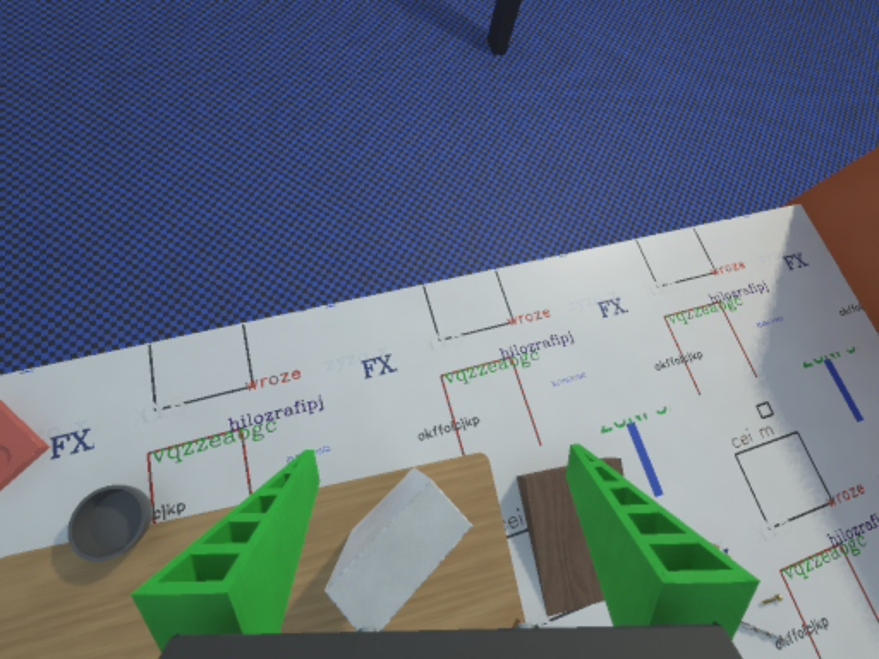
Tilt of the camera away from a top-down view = 19 deg
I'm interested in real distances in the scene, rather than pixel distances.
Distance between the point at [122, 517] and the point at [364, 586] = 25.1 cm
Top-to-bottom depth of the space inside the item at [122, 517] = 1.5 cm
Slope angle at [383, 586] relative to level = 0 deg
